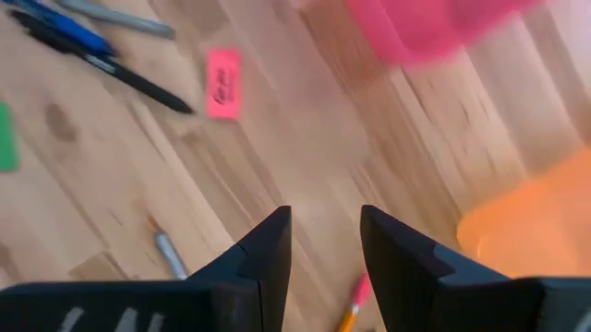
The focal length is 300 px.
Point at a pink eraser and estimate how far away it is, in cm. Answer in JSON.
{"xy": [224, 84], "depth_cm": 21.9}
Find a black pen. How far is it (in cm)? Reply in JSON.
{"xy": [42, 32], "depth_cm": 21.3}
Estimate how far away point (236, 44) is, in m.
0.216
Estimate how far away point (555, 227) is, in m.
0.231
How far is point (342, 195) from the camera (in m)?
0.231
